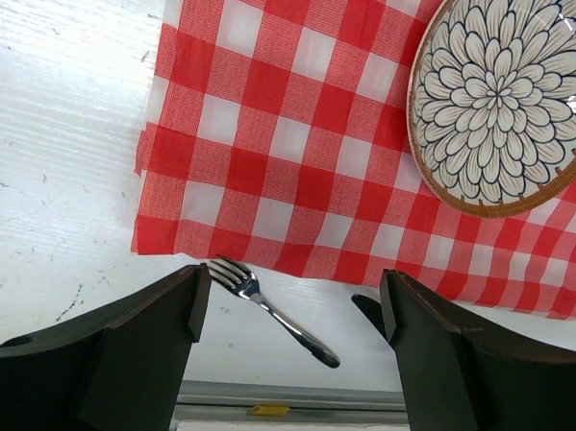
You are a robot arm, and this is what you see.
If the fingertips moved straight toward the plate at <510, 109> and could travel 70 cm, would they fall short of it? True or false?
=> False.
Look at the fork at <232, 274>: is the plate at <510, 109> to its left or its right in the photo?
=> Right.
With respect to the plate at <510, 109>, does the fork at <232, 274> appear down or up in the frame?
=> Down.
